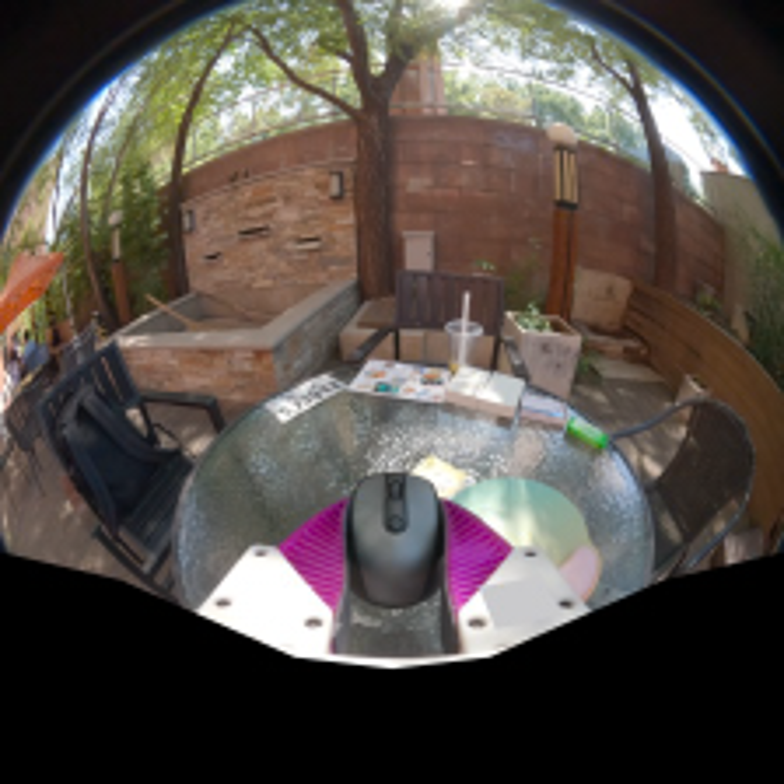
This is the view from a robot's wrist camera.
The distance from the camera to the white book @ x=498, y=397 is 0.599 metres.
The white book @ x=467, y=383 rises 0.032 metres from the table.
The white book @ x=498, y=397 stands 0.029 metres high.
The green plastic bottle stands 0.019 metres high.
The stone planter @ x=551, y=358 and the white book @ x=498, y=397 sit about 1.389 metres from each other.
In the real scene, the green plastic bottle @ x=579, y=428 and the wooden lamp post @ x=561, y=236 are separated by 1.992 metres, point to point.
